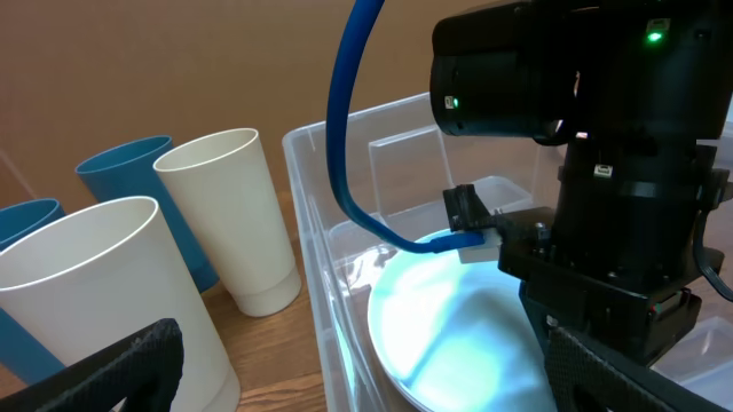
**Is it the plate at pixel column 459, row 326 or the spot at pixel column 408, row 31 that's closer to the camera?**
Measured from the camera, the closer of the plate at pixel column 459, row 326 and the spot at pixel column 408, row 31 is the plate at pixel column 459, row 326.

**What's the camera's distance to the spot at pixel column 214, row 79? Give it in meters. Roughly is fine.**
The spot at pixel column 214, row 79 sits 0.52 meters from the camera.

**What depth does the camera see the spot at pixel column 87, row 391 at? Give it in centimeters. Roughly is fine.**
In camera coordinates, the spot at pixel column 87, row 391 has a depth of 6 centimeters.

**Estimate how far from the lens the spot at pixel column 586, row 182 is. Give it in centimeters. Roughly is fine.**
The estimated depth of the spot at pixel column 586, row 182 from the camera is 17 centimeters.

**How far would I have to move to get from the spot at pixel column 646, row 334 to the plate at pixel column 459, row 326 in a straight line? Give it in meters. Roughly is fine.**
Straight-line distance, the spot at pixel column 646, row 334 to the plate at pixel column 459, row 326: 0.15 meters.

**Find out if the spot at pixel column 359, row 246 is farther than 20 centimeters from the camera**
yes

